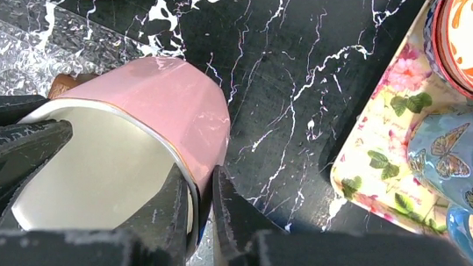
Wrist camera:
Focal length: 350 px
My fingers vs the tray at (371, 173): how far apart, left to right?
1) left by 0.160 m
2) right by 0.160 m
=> 2
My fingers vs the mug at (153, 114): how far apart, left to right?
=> Left by 0.017 m
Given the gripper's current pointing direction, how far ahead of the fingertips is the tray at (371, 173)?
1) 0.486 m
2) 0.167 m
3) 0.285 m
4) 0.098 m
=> 4
